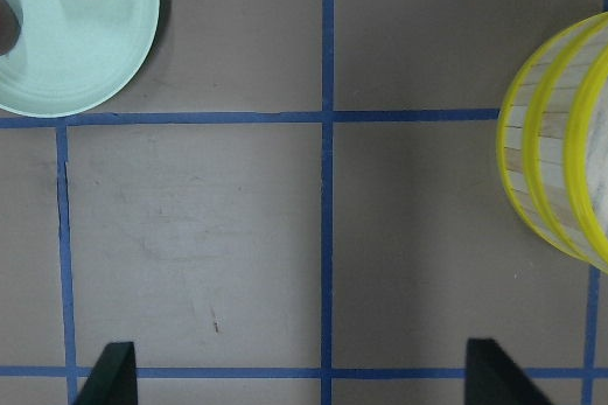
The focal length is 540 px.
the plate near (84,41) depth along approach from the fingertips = 334 mm
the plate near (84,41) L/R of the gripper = Left
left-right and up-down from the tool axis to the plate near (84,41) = Left: 164 mm, then up: 128 mm
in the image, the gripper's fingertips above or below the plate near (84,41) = Below
